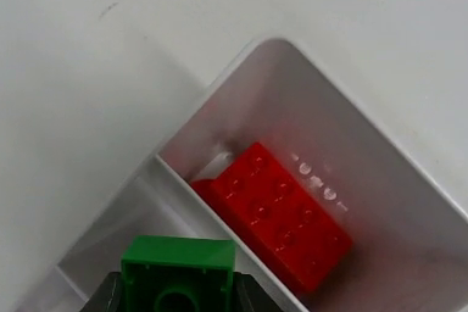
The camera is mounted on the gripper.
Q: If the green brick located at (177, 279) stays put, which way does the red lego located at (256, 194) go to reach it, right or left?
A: left
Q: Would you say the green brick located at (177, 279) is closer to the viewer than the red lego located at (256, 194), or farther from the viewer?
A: closer
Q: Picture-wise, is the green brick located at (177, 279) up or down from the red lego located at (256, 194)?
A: down
